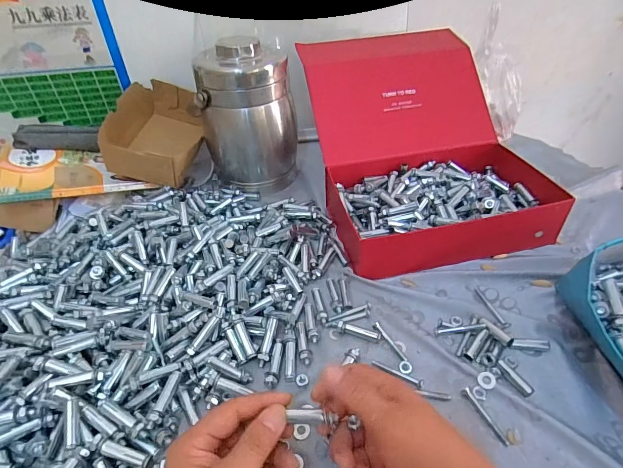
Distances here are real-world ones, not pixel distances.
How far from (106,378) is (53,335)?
9.2 cm

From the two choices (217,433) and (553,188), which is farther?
(553,188)

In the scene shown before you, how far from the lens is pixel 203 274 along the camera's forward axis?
462mm

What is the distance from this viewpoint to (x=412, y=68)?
24.47 inches

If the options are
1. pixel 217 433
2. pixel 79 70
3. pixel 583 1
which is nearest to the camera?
pixel 217 433

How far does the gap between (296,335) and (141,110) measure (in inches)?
21.59

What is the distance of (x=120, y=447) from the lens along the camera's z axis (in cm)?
32.3

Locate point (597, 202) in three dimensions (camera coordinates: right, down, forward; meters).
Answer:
(0.472, -0.052, 0.594)

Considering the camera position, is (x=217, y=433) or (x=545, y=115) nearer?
(x=217, y=433)

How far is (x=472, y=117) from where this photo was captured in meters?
0.60

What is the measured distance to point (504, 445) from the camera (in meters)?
0.33

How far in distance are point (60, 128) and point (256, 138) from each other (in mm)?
387

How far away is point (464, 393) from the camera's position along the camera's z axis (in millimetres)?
364

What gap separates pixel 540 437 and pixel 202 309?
368 mm

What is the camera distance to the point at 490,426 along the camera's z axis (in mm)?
341

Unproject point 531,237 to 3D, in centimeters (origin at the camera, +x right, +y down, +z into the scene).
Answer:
(30.8, 0.5, 50.4)

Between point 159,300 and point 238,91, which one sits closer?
point 159,300

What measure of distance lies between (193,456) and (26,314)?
1.028ft

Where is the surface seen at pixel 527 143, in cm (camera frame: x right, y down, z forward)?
(46.3, -19.3, 77.2)

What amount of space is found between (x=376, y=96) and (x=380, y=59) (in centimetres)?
8.2

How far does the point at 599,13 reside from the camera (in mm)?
834

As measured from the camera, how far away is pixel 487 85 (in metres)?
0.67

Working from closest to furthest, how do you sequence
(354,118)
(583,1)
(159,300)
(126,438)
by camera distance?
1. (126,438)
2. (159,300)
3. (354,118)
4. (583,1)
